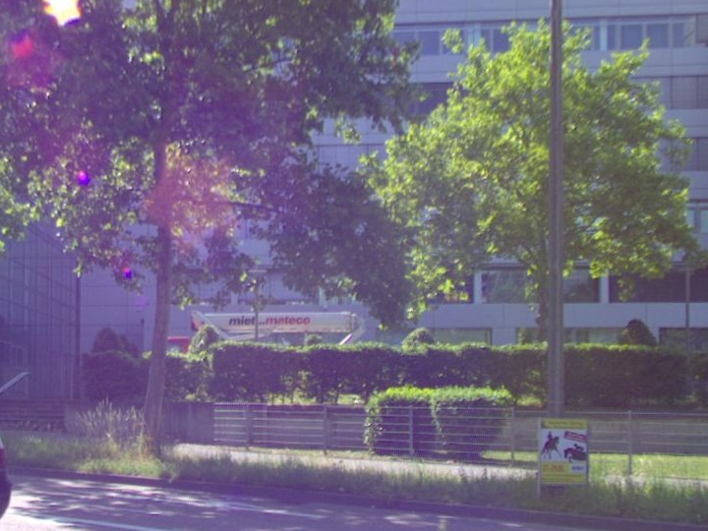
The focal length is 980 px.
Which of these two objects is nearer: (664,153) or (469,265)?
(469,265)

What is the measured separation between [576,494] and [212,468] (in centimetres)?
728

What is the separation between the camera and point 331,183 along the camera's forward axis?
18391 millimetres

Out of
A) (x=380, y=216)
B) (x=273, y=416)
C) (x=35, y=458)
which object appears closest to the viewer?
(x=35, y=458)

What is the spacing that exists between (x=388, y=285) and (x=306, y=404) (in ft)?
41.6

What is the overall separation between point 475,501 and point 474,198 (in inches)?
1041

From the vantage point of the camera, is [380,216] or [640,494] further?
[380,216]

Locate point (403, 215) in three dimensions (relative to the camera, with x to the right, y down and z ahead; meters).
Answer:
(0.84, -0.87, 18.88)

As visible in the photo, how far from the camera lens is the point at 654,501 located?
1262 cm

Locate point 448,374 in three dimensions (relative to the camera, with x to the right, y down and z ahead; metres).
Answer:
(2.76, 3.23, 30.53)

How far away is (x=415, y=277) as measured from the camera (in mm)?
19902

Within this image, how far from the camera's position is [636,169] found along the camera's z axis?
35822 millimetres

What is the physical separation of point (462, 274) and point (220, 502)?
21865 millimetres

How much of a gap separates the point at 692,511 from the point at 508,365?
17828 mm

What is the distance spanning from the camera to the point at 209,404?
29.6 metres

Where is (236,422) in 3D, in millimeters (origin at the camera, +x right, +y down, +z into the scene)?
(-3431, 4452, 28528)

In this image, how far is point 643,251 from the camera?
39938mm

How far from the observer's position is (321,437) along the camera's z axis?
2850 cm

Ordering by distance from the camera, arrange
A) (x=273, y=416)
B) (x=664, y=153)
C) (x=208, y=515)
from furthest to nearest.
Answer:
(x=664, y=153) > (x=273, y=416) > (x=208, y=515)

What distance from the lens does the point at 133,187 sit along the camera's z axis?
74.0 feet

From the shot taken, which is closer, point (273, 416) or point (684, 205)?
point (273, 416)

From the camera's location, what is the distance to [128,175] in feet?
74.6

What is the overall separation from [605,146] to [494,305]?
29451 mm
